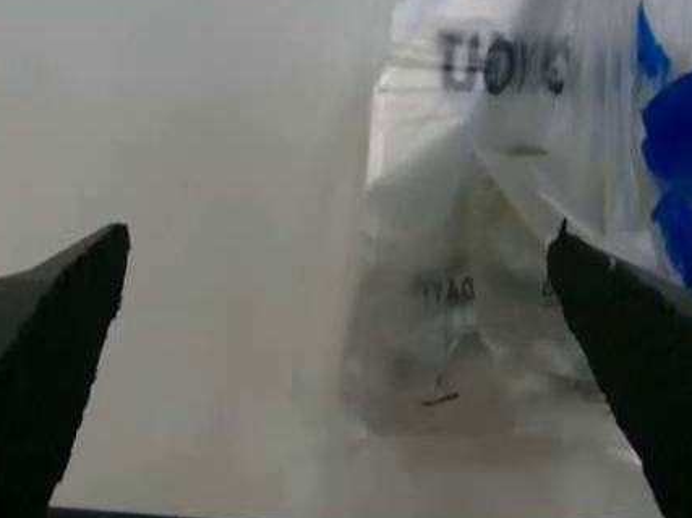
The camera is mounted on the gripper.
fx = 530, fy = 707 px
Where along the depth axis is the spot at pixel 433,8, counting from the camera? From where the picture was taken, the spot at pixel 433,8 is about 15.4 in away.
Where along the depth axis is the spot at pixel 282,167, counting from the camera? From where the picture was taken, the spot at pixel 282,167 is about 17.2 in away.
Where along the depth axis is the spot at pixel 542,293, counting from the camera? From where the picture was taken, the spot at pixel 542,293 is about 18.0 in away.
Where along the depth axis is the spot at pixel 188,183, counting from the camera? From where the picture was taken, the spot at pixel 188,183 is about 16.8 in away.
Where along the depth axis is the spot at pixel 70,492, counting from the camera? From where the picture was taken, the spot at pixel 70,492 is about 19.9 in away.
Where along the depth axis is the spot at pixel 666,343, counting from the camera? From where the picture was taken, the spot at pixel 666,343 is about 3.8 in away.
